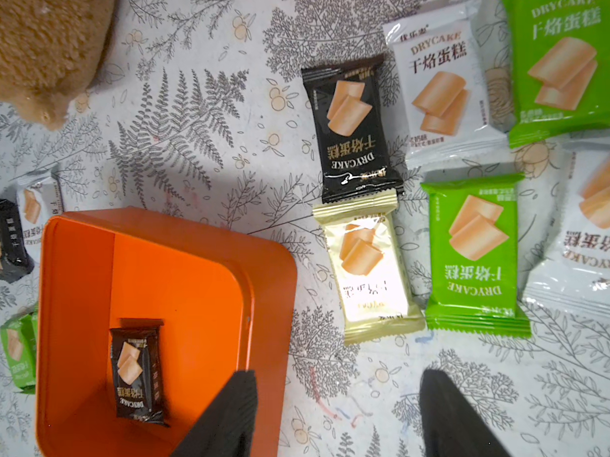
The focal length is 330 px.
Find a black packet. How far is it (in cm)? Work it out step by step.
Location: (354, 156)
Edges: (342, 63), (362, 194)
Size in the image = √((362 − 342)² + (194 − 63)²) = 133 px
True size ≈ 7.9 cm
Distance from the camera = focal length × true size / size in the image = 330 × 7.9 / 133 = 19.6 cm
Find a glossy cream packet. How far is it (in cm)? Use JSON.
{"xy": [380, 311], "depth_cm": 20.3}
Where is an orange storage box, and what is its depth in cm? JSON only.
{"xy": [129, 263], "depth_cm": 29.3}
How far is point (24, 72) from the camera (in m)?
0.234
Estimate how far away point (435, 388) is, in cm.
8.5
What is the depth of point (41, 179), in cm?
32.9
